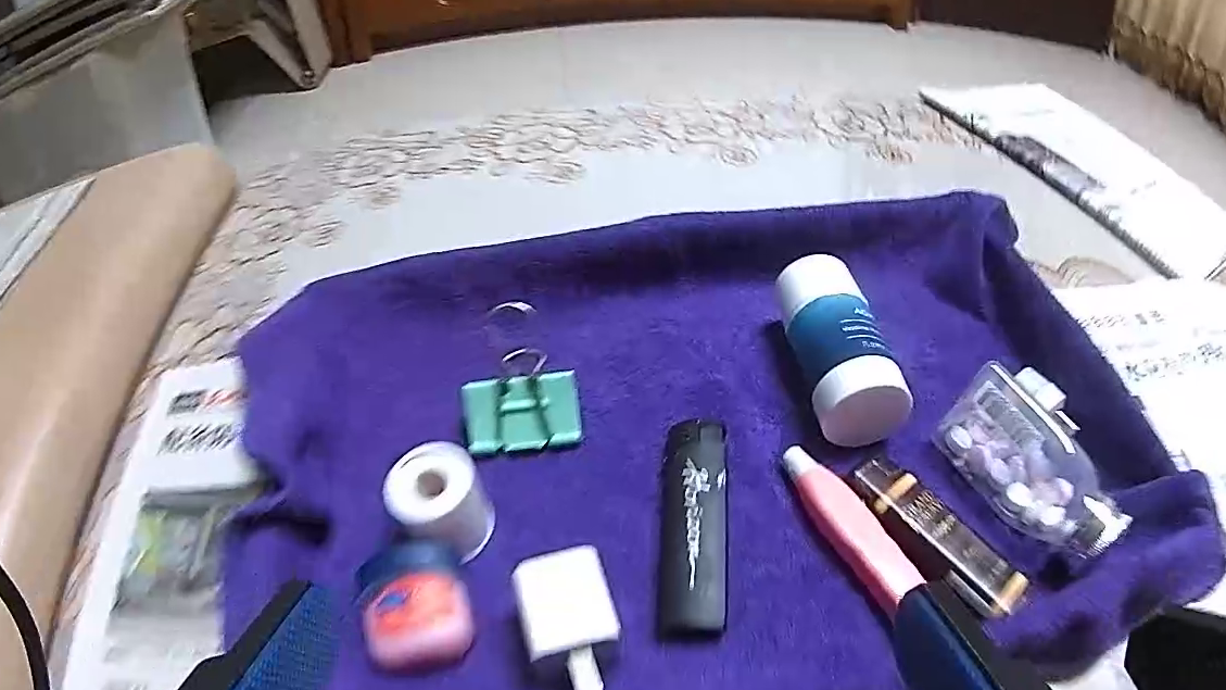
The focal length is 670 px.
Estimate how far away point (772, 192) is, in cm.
37.2
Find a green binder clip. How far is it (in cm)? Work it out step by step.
Pixel: (515, 413)
Opposite edges: (461, 407), (577, 392)
Apparent size = √((577 − 461)² + (407 − 392)²) = 117 px
Physical size ≈ 4.3 cm
Depth = focal length × physical size / apparent size = 670 × 4.3 / 117 = 24.6 cm
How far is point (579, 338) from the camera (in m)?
0.287
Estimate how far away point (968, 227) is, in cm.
29.1
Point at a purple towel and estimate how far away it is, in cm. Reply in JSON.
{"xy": [659, 311], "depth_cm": 29.7}
